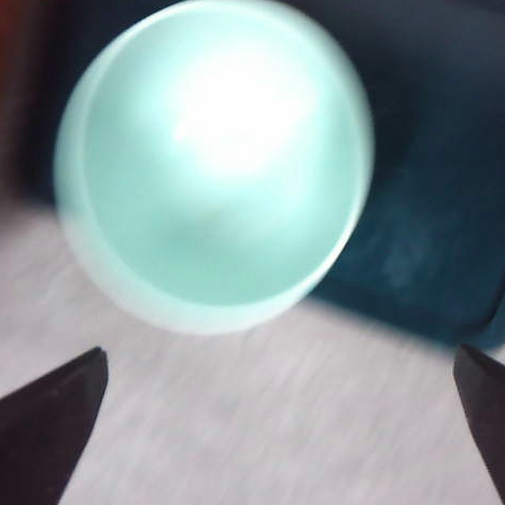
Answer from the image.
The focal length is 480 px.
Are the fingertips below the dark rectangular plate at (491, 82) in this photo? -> Yes.
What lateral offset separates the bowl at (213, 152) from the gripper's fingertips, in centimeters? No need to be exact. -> Something like 3 centimeters to the left.
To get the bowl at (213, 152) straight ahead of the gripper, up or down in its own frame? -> For pointing at the bowl at (213, 152), the required vertical shift in the end effector's frame is up.
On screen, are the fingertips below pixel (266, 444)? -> No.
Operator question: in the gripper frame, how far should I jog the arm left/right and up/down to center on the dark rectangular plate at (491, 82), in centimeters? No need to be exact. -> You'd move 9 centimeters to the right and 6 centimeters up.
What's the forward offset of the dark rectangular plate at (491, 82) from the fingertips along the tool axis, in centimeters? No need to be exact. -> Close to 13 centimeters.
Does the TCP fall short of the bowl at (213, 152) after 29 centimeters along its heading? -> no
